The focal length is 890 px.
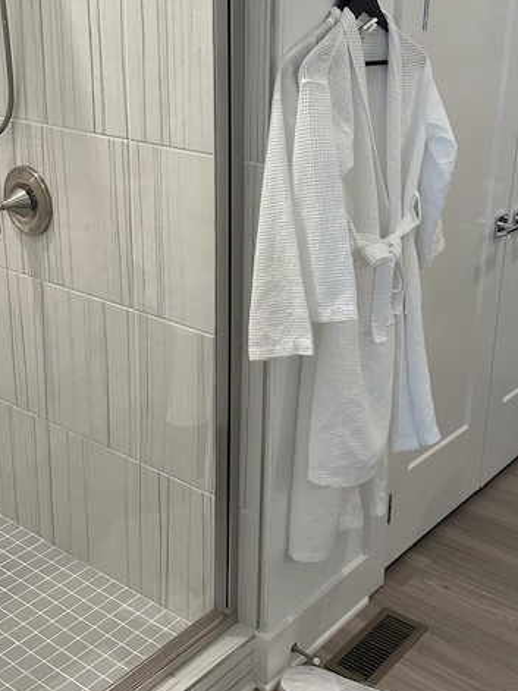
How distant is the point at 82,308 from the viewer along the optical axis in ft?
6.80

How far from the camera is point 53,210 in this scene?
2.07 meters

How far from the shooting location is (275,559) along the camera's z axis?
6.36 ft

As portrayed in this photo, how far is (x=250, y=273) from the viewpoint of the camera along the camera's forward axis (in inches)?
70.6

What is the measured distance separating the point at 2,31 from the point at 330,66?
32.5 inches

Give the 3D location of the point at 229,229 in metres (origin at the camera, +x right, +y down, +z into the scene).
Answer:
(-0.06, -0.23, 1.75)

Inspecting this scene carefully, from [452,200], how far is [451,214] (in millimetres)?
39

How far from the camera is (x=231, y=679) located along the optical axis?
1979mm

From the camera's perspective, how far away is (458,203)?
7.51 feet

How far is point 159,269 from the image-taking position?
187cm

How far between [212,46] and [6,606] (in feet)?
4.61

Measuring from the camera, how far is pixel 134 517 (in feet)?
7.06

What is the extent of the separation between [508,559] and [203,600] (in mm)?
953

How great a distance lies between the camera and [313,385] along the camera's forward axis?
184cm

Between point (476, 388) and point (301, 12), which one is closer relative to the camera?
point (301, 12)

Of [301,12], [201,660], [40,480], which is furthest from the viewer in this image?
[40,480]

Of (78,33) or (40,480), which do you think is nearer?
(78,33)

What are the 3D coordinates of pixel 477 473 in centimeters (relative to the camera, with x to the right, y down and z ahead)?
(69, 40, 280)

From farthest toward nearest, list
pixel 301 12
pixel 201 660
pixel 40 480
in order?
pixel 40 480 → pixel 201 660 → pixel 301 12

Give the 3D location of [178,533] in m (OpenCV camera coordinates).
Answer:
(-0.18, 0.42, 2.05)

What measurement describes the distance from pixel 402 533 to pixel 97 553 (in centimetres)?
82

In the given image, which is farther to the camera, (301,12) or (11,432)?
(11,432)

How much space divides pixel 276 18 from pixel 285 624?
4.23 ft
